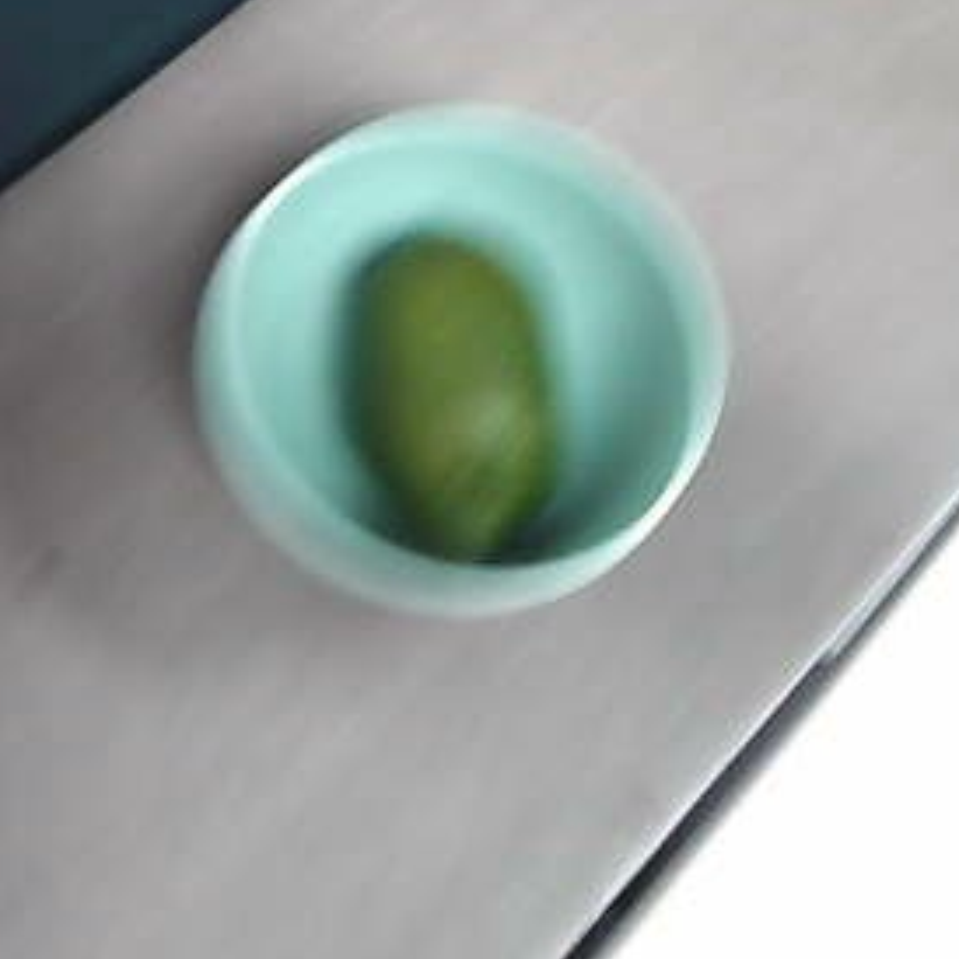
Q1. Does the bowl have a width larger than 7 in?
A1. no

Q2. Let me know the length of the avocado. No need to be exact.
A2. 3 in

Q3. For the avocado, is its width over 1.1 in?
A3. yes

